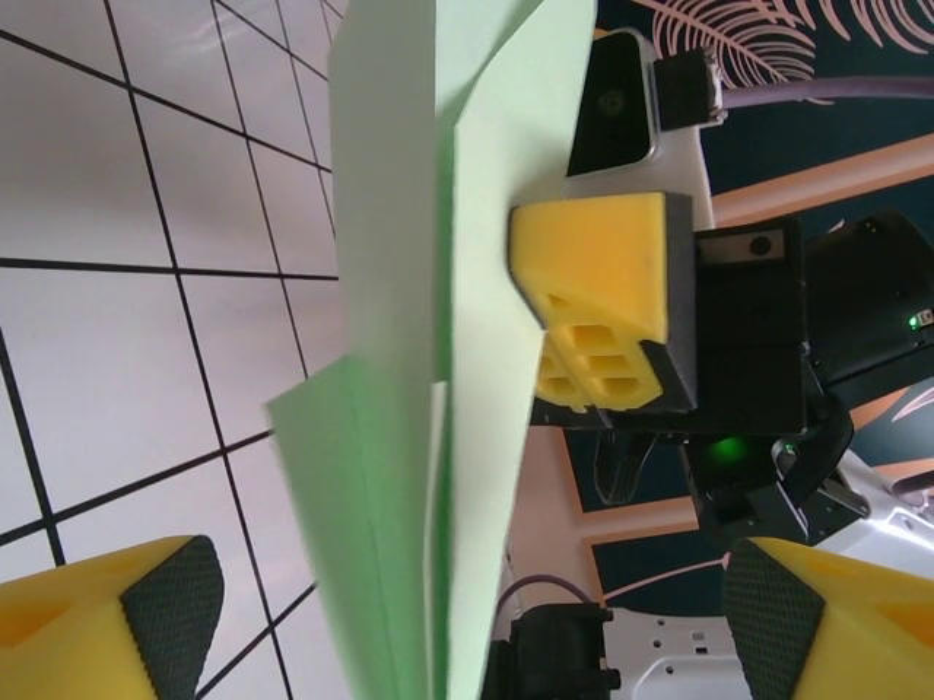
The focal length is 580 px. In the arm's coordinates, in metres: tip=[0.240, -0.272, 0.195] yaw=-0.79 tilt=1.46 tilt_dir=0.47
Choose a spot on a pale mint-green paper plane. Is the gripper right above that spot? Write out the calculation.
Pale mint-green paper plane: at (456, 94)
Spot straight below the gripper: left of the picture
Error right in the picture ≈ -0.046 m, after correcting for the viewing angle (in raw pixels, the point is right of the landing spot)
Error up in the picture ≈ 0.066 m
Picture right, in the arm's axes = (cos(yaw), sin(yaw)) = (cos(-0.79), sin(-0.79)) = (0.704, -0.710)
Picture up, in the arm's axes = (-sin(yaw), cos(yaw)) = (0.710, 0.704)
Move = error right · picture right + error up · picture up = -0.046 · (0.704, -0.710) + 0.066 · (0.710, 0.704) = (0.014, 0.079) m
Target = tip + move = (0.240, -0.272) + (0.014, 0.079) = (0.254, -0.193) m
Length of the move = √(0.014² + 0.079²) = 0.080 m
Lined up (within 0.02 m)? 0.080 ≥ 0.02, so no
